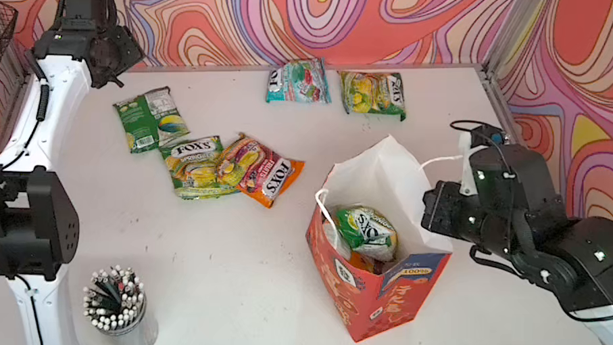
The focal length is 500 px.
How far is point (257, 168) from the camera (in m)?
0.997
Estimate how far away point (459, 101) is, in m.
1.175
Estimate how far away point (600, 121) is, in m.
0.914
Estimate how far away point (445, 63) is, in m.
1.284
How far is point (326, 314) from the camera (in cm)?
85.6
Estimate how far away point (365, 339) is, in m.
0.824
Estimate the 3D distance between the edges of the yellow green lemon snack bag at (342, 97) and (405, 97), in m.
0.148
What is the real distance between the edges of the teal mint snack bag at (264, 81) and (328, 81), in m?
0.156
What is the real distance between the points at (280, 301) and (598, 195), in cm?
62.1
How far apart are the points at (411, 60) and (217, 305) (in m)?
0.794
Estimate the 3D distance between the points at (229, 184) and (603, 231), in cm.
63.9
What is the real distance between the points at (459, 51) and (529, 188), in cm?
86.4
